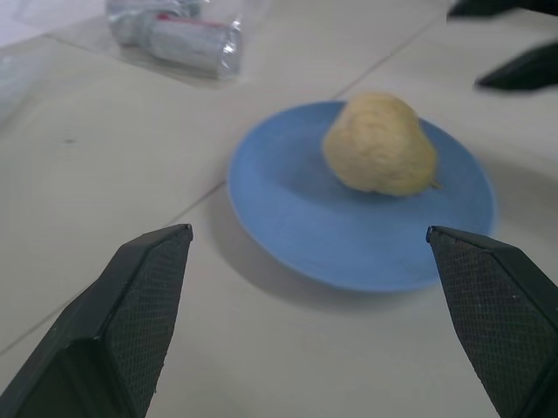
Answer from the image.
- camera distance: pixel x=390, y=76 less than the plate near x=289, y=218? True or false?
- False.
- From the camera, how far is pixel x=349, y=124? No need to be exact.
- About 23 cm.
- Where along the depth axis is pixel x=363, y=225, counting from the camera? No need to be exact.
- About 24 cm.
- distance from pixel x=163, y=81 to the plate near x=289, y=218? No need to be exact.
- About 25 cm.
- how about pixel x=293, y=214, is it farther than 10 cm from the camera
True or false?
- True.
